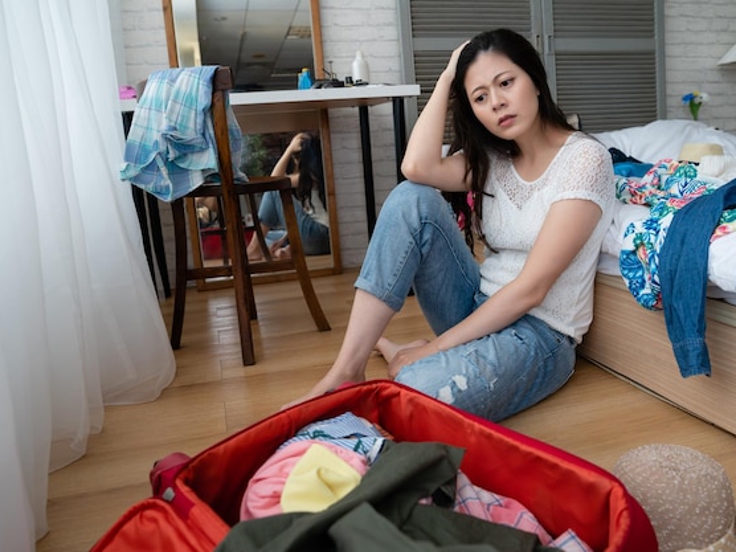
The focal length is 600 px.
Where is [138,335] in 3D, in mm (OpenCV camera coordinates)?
(-553, 143, 1435)

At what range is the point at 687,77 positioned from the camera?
3221 millimetres

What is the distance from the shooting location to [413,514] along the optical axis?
566 millimetres

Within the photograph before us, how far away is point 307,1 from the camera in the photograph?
2663 mm

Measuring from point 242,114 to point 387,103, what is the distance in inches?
27.4

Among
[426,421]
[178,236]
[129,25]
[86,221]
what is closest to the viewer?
[426,421]

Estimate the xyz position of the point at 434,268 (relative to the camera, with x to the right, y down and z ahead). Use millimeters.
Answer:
(135, -16, 1204)

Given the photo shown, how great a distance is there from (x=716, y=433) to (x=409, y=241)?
2.13 ft

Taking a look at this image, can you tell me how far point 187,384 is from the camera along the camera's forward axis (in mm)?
1480

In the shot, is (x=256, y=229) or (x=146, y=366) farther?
(x=256, y=229)

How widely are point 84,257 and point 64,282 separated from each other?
0.55 feet

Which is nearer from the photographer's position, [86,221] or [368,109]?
[86,221]

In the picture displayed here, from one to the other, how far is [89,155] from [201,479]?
96 cm

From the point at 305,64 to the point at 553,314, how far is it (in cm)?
194

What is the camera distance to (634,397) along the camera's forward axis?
48.8 inches

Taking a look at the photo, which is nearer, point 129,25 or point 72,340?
point 72,340

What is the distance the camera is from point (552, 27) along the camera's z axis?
2918 millimetres

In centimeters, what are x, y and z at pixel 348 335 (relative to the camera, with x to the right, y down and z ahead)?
(-4, 12, 117)

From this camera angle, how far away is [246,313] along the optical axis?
5.19 feet

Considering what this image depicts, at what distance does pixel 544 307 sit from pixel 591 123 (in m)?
2.21

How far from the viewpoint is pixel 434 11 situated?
2.77 meters

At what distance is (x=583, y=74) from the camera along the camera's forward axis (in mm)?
3010

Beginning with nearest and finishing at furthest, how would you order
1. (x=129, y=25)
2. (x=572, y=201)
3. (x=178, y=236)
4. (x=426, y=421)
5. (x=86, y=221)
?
(x=426, y=421), (x=572, y=201), (x=86, y=221), (x=178, y=236), (x=129, y=25)
